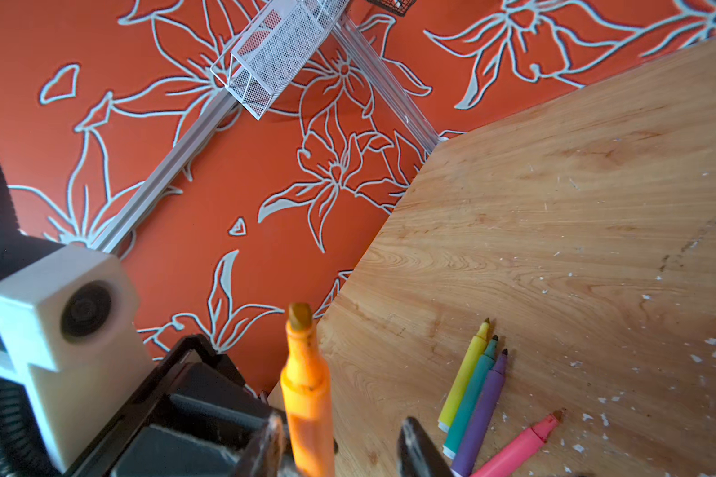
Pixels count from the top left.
Moving the yellow pen at pixel (480, 339) and the orange pen at pixel (306, 384) only sideways so that one eclipses the other as seen from the camera, which gets eclipsed, the yellow pen at pixel (480, 339) or the orange pen at pixel (306, 384)?
Answer: the yellow pen
If depth keying removed only the more distant of the pink pen at pixel (507, 461) and the orange pen at pixel (306, 384), would the orange pen at pixel (306, 384) disappear from the picture?
Answer: no
If the gripper moved sideways into the pink pen at pixel (507, 461), which side of the gripper, left or right, would lead into the contact, as the camera sees it?
Answer: right
If the pink pen at pixel (507, 461) were pushed straight toward the orange pen at pixel (306, 384), which way would it move from the camera's view, right or left?
Answer: left
If the robot kept only the right half of the image, would the yellow pen at pixel (480, 339) still be visible?
Answer: yes
A caption banner slides in from one edge of the photo. From which edge, bottom or top, must it come to cover the orange pen at pixel (306, 384) before the pink pen at pixel (507, 461)?
Answer: top
